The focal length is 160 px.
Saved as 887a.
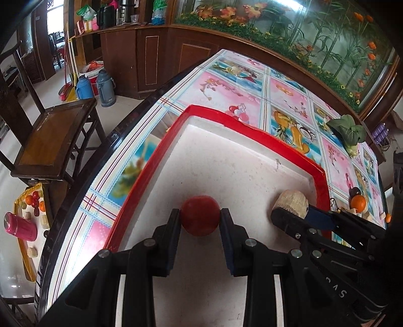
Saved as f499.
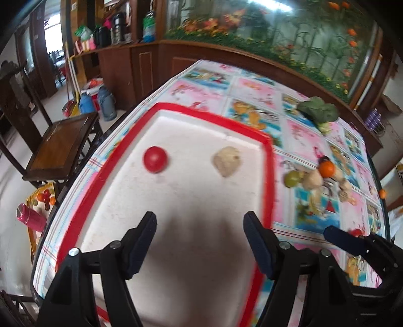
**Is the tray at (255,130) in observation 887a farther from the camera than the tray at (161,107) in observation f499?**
no

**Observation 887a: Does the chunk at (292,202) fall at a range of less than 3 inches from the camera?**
no

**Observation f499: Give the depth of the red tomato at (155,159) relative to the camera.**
approx. 6.9 inches

